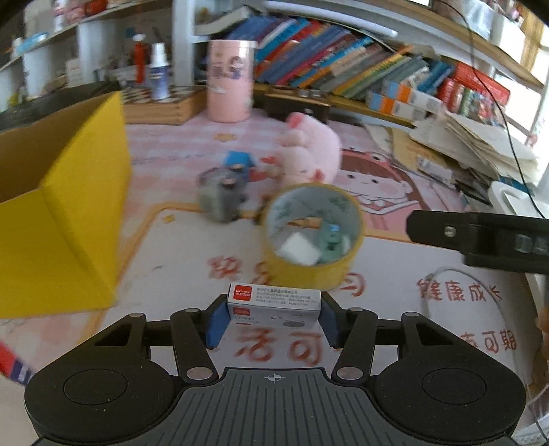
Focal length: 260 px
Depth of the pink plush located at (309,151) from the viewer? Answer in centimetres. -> 25 cm
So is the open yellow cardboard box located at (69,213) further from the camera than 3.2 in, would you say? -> Yes
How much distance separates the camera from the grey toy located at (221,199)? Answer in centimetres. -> 22 cm
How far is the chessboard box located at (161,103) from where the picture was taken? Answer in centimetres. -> 39 cm
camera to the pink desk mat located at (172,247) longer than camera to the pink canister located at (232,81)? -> No
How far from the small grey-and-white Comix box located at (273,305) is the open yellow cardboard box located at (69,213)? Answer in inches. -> 5 in
